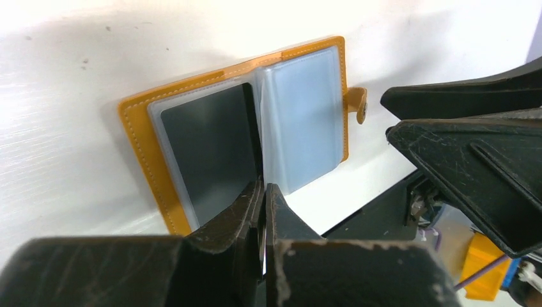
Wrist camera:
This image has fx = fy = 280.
- If I'm looking through this camera, how far away is the surface at column 264, row 147 in metres? Number only.
= 0.186
- If I'm looking through this camera, how far away is the surface at column 164, row 170 in metres? Number only.
= 0.155
- If I'm looking through this camera, how far away is the surface at column 179, row 80 in metres? Number only.
= 0.145
- If I'm looking through this camera, how far away is the surface at column 469, row 200 in metres? Number only.
= 0.140
- If I'm looking through this camera, how far away is the surface at column 160, row 40 in metres? Number only.
= 0.133
- If I'm looking through this camera, how far away is the surface at column 333, row 91 in metres? Number only.
= 0.206
- I need to know: is the surface at column 511, row 16 over 0.2 metres from the camera?
= yes
- Calculate the distance from the surface at column 179, row 80 to the surface at column 164, row 170. Measure in metres. Number only.
= 0.050
